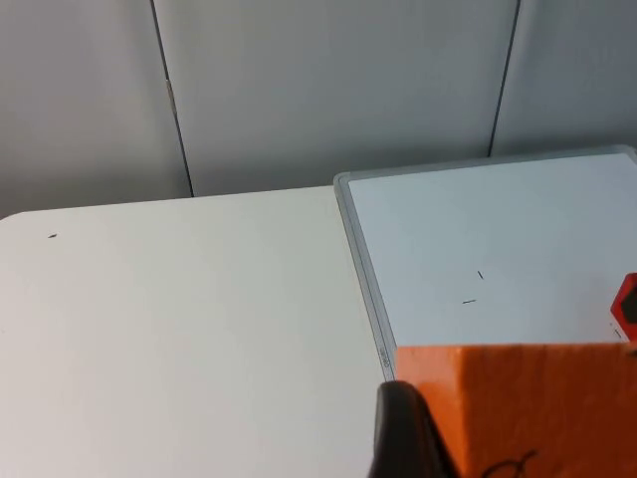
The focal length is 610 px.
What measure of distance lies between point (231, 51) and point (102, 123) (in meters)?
0.187

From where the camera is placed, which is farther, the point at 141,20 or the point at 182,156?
the point at 182,156

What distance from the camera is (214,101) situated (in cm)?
74.5

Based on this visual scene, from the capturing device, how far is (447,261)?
0.656 metres

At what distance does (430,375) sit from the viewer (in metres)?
0.115

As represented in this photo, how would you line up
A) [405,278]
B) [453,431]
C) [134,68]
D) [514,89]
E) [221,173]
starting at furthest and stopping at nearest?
[221,173], [514,89], [134,68], [405,278], [453,431]

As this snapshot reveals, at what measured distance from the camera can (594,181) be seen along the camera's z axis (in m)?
0.754

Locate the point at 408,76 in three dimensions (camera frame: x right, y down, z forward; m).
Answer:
(0.105, -0.211, 0.743)

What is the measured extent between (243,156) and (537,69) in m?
0.382

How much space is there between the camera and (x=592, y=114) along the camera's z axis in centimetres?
79.9

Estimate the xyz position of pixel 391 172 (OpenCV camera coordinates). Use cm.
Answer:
(9.0, -10.0, 78.3)

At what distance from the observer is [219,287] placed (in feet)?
2.124

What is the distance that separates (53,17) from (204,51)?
16.1 cm

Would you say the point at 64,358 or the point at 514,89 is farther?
the point at 514,89

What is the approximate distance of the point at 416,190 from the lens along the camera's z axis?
29.65 inches

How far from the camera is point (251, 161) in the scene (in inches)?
31.76

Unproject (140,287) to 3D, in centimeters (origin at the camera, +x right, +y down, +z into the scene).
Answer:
(-19.2, 3.9, 65.1)

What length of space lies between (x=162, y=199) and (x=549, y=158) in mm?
515

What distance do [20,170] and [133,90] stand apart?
0.192 metres

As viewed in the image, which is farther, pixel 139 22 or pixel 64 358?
pixel 139 22

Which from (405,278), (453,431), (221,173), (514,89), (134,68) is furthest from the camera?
(221,173)

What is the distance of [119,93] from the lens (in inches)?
28.64

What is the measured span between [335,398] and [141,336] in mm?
204
